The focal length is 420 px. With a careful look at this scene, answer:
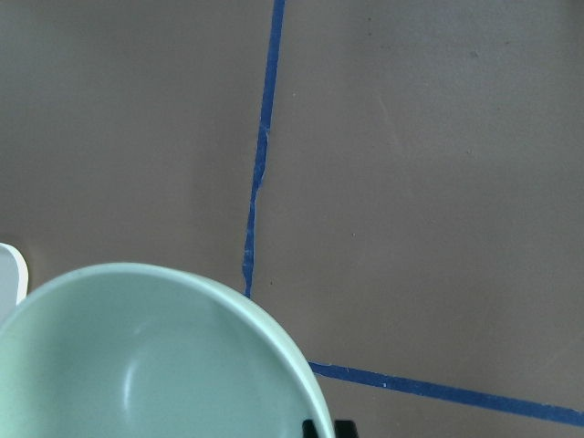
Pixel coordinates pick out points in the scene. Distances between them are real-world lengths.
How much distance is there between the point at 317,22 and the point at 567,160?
209 millimetres

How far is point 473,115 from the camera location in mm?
296

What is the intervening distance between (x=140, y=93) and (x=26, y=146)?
13.9 centimetres

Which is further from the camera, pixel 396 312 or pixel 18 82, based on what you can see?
pixel 18 82

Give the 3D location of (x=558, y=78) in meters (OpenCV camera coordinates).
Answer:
(0.178, -0.093, 0.281)

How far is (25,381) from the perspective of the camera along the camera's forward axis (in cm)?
18.0

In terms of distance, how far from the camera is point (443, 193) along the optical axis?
0.977ft

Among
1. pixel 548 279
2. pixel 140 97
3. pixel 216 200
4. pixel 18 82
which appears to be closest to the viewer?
pixel 548 279

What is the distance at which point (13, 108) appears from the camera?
0.431 meters

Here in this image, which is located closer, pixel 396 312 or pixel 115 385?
pixel 115 385

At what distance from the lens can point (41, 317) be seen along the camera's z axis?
0.581ft

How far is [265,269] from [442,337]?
0.137 metres

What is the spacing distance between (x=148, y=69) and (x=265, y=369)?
12.15 inches

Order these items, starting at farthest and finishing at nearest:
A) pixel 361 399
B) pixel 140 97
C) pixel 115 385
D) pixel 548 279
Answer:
1. pixel 140 97
2. pixel 361 399
3. pixel 548 279
4. pixel 115 385

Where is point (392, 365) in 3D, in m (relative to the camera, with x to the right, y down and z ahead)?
(0.070, 0.105, 0.298)

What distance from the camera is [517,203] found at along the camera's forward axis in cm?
28.3

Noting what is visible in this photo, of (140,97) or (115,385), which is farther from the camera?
(140,97)

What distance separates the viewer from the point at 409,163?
30.7 cm

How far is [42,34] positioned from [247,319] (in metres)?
0.414

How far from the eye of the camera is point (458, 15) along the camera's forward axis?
1.000 feet

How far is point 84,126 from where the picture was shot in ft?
1.315

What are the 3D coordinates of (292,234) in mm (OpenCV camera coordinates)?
(-1, 14, 329)

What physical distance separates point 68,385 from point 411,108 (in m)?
0.271
